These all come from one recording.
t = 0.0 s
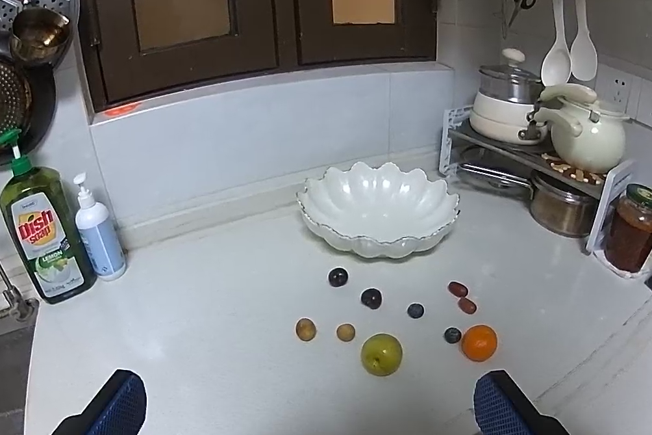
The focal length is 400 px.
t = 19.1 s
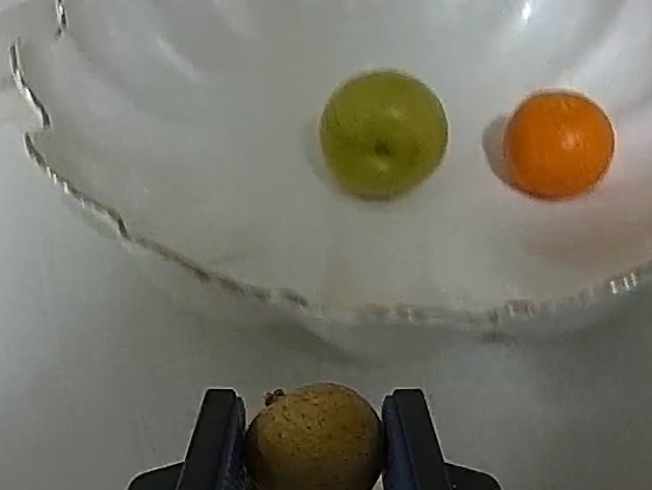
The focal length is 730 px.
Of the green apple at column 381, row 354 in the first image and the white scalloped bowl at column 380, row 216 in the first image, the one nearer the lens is the green apple.
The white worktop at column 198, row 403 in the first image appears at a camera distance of 43.1 centimetres.
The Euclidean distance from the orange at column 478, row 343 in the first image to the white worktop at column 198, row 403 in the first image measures 34.2 centimetres.
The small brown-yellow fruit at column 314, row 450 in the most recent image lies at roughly 10.8 centimetres from the camera.
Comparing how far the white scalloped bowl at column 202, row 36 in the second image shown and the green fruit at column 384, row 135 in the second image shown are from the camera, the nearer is the green fruit.
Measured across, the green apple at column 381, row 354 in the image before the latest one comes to 4.9 centimetres.
